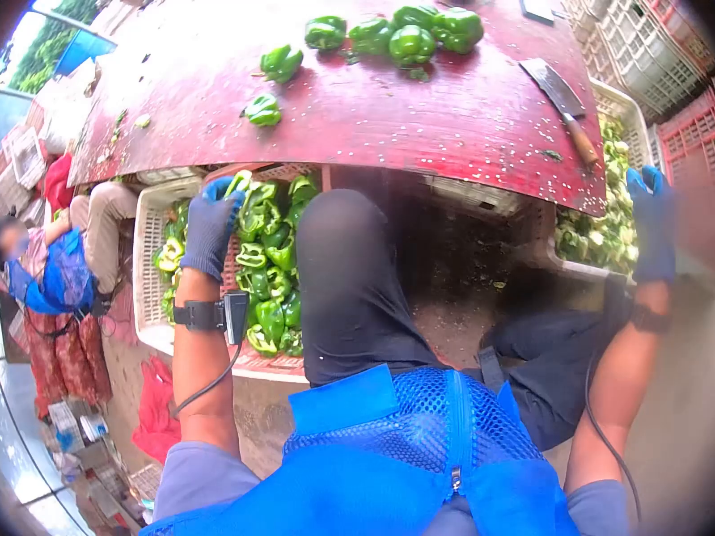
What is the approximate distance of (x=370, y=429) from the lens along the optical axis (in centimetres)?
29.6

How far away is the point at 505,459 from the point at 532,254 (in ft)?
1.669

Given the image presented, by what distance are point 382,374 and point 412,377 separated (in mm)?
39

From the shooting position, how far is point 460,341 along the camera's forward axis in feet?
2.362

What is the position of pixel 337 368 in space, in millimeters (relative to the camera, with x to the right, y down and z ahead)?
(-27, 134, 352)

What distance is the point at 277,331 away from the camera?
672mm

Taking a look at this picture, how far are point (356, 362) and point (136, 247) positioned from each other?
840 millimetres

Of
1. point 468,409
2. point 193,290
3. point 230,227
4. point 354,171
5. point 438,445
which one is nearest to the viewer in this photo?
point 438,445

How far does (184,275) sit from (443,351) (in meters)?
0.666

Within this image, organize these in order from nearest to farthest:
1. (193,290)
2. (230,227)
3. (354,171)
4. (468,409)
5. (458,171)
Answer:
(468,409) → (193,290) → (230,227) → (458,171) → (354,171)

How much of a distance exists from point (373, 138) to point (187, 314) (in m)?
0.391

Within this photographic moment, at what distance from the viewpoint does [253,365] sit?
62.1 centimetres

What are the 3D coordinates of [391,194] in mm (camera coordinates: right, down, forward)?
(87, -188, 681)

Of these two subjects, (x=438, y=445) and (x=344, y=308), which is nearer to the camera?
(x=438, y=445)

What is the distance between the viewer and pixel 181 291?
0.287m

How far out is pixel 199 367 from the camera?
11.19 inches

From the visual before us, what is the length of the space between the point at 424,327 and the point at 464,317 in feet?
0.393

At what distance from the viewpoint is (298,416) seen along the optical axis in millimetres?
352

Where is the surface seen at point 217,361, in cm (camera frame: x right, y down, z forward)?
(-18.2, 12.1, 31.0)

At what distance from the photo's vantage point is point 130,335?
1.073 metres

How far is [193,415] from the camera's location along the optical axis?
0.259m

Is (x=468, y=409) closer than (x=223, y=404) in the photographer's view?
Yes

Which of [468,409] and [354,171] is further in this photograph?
[354,171]
